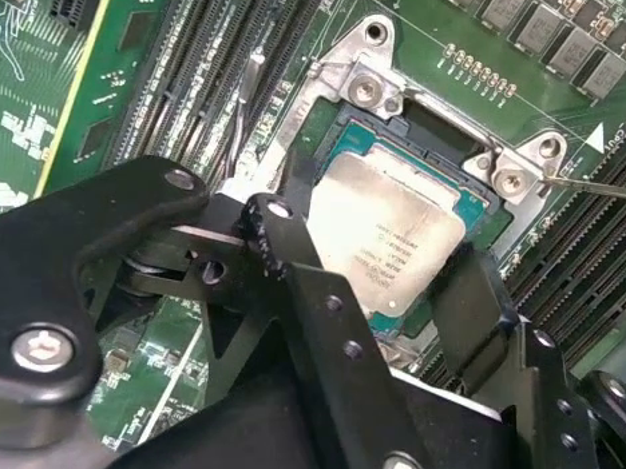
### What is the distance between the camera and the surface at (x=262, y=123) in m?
0.149

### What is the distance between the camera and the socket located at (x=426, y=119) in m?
0.143

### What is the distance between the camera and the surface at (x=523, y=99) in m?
0.138

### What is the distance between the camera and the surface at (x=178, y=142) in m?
0.152

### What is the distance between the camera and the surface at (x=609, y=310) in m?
0.160

